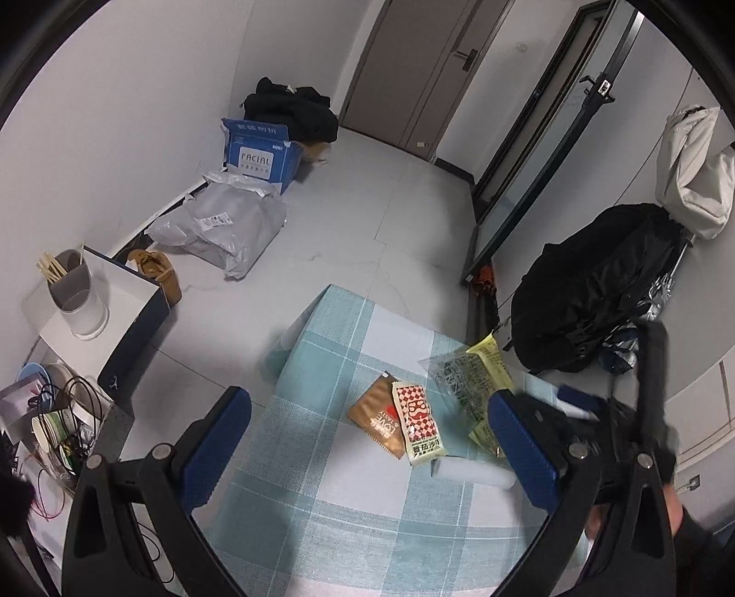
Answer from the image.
Which is further off, the surface at (460, 97) or the surface at (195, 240)?
The surface at (460, 97).
Would you say the surface at (391, 325) or the surface at (379, 529) is farther from the camera?
The surface at (391, 325).
Of the surface at (374, 381) and the surface at (250, 281), which sits deeper in the scene?
The surface at (250, 281).
What's the distance between the surface at (180, 430) and the surface at (460, 97)?
Around 241.5 cm.
How far does the surface at (180, 430) lie from the point of view of this shot?
Around 47.4 cm.
Quick check: how far is the surface at (250, 281) from the surface at (379, 529)?
Around 73.8 cm.
